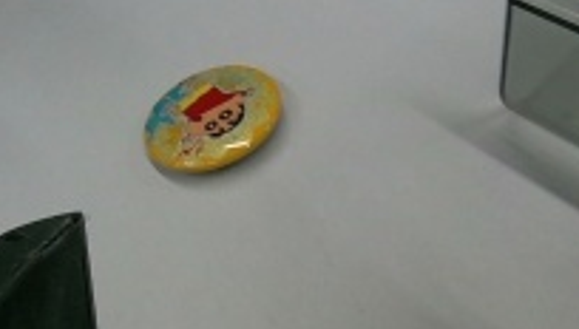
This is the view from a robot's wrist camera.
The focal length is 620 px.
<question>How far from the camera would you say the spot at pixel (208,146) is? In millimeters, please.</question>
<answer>About 179 millimetres.</answer>
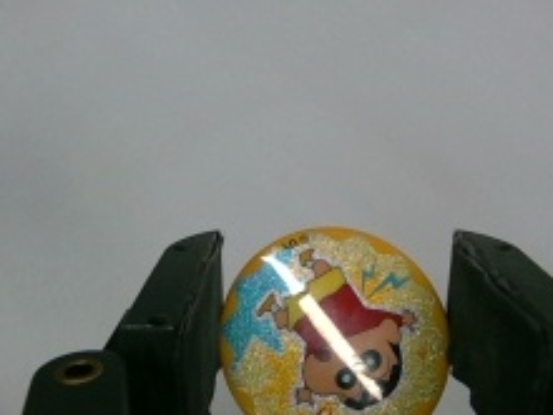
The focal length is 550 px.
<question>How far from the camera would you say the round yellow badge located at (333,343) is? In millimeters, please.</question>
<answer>About 86 millimetres.</answer>
